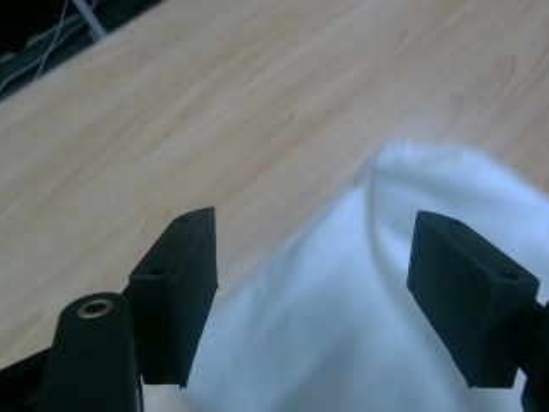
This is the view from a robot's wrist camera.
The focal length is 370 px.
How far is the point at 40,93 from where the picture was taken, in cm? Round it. 29 cm or so.
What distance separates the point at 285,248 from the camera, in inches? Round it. It's roughly 7 in from the lens.
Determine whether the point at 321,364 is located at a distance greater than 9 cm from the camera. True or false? True
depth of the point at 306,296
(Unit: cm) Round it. 17 cm.
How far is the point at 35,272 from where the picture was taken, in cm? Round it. Its depth is about 21 cm.
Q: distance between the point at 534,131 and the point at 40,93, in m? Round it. That's roughly 0.34 m.
